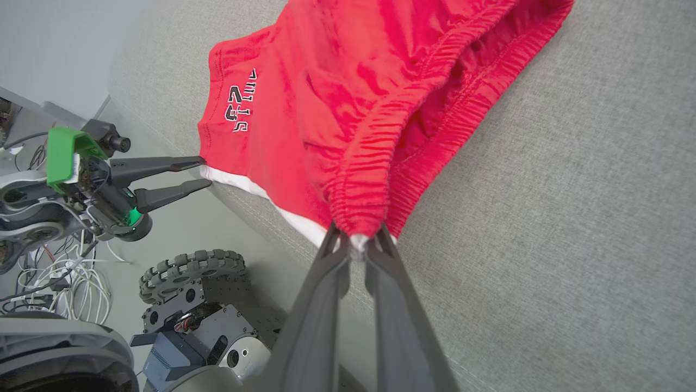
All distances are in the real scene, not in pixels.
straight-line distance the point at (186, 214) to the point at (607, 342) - 0.852 metres.
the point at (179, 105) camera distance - 0.309 metres.
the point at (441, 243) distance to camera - 0.155 metres.
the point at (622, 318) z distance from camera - 0.114 metres.
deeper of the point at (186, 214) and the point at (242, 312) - The point at (186, 214).
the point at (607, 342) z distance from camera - 0.116 metres.
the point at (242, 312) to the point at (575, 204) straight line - 0.489 metres.
